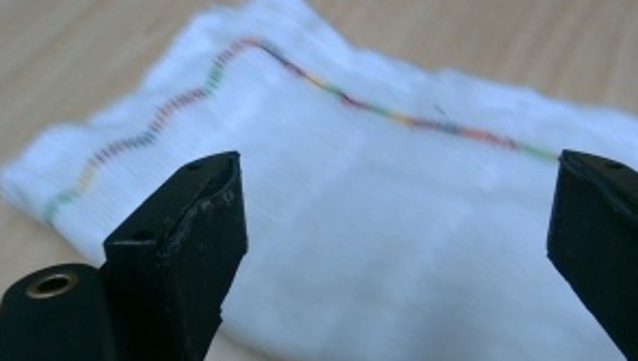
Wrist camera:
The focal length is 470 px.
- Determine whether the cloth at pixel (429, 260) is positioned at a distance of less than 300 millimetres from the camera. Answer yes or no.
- Yes.
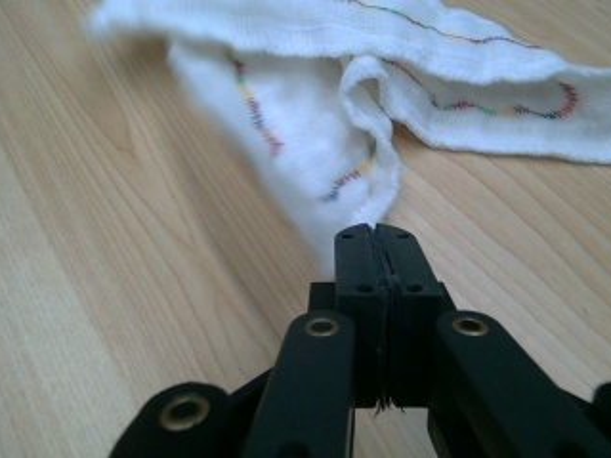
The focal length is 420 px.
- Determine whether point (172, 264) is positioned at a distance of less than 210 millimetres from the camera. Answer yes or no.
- Yes.
